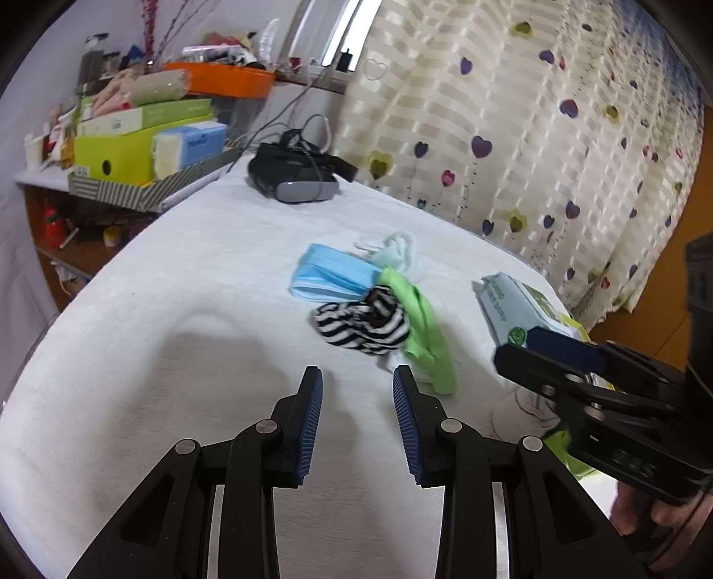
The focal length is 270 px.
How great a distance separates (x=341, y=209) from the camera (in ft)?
1.380

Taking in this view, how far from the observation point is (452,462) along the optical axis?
0.213ft

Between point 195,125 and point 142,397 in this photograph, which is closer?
point 142,397

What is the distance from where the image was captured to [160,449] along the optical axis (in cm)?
11.2

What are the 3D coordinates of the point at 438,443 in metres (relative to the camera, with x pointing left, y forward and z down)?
(-0.025, 0.073, 0.043)

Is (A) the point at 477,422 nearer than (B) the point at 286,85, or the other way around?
(A) the point at 477,422

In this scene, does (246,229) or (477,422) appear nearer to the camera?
(477,422)

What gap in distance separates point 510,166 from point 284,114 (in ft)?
2.065

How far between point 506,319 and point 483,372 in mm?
80

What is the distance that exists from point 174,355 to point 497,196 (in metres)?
0.774

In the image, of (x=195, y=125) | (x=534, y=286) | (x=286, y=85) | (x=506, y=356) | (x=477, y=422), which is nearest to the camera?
(x=506, y=356)

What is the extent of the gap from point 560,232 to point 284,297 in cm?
98.0

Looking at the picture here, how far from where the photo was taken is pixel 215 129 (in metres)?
0.355

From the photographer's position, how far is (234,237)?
0.907ft

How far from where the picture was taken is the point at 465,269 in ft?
1.373

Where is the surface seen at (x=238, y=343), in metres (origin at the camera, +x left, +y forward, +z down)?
(0.086, 0.188, 0.030)

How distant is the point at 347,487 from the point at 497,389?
183 millimetres

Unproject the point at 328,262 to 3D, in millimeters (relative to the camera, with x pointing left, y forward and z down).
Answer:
(25, 244, -36)

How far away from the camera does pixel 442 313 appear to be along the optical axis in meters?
0.305

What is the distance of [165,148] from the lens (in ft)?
0.948

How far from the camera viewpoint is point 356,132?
52.8 centimetres

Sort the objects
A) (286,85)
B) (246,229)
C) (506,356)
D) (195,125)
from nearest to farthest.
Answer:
1. (506,356)
2. (246,229)
3. (195,125)
4. (286,85)

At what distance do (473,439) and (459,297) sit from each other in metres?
0.299
